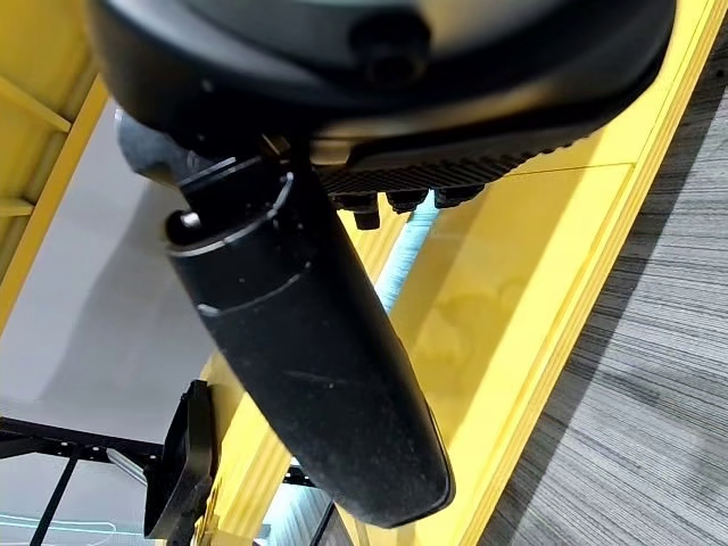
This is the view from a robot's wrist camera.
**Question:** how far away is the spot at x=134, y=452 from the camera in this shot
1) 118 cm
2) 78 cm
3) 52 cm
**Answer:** 2) 78 cm

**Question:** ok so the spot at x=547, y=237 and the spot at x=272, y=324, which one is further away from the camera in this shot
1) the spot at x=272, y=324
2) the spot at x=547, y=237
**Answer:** 2) the spot at x=547, y=237

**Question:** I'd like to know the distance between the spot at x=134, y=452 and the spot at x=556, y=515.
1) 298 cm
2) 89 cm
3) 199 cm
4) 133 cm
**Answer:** 2) 89 cm

